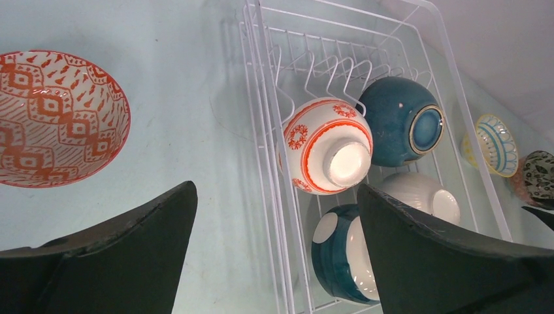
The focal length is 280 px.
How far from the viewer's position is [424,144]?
0.345 m

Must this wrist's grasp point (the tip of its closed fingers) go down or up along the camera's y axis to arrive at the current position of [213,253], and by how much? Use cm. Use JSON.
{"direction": "down", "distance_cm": 8.6}

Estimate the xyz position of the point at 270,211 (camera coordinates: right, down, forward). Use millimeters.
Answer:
(-10, 66, 344)

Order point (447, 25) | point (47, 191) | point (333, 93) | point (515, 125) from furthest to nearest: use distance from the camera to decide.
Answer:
point (515, 125) → point (447, 25) → point (333, 93) → point (47, 191)

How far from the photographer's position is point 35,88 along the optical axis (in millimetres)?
247

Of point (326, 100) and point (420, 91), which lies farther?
point (420, 91)

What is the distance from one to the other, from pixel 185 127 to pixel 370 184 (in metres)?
0.277

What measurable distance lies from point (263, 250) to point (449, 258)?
279 millimetres

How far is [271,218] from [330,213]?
7.2cm

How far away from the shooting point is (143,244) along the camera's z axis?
0.093m

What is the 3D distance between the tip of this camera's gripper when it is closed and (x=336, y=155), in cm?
14.0

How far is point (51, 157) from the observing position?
0.250 m

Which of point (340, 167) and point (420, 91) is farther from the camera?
point (420, 91)

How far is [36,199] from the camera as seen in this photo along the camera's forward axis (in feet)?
0.819

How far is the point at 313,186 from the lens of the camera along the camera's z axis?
29.8 cm

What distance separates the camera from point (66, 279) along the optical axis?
0.196ft

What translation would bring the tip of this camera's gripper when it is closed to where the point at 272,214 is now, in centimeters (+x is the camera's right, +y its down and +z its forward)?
(-0.5, 5.1, 19.6)

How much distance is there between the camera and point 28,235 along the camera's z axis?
0.241 meters

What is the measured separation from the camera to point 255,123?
1.199 feet

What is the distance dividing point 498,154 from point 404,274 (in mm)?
602

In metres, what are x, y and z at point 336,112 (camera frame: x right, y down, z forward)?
(0.059, -0.046, 0.287)

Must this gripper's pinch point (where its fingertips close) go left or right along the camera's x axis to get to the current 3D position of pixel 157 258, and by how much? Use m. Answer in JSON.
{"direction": "left", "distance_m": 0.043}

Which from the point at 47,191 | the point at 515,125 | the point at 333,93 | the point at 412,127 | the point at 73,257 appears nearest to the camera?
the point at 73,257

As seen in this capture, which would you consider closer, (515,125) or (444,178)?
(444,178)

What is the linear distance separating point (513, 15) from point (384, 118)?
37.7 cm

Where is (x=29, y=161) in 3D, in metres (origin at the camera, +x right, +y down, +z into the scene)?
(-0.213, 0.003, 0.238)

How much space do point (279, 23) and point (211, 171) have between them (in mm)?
256
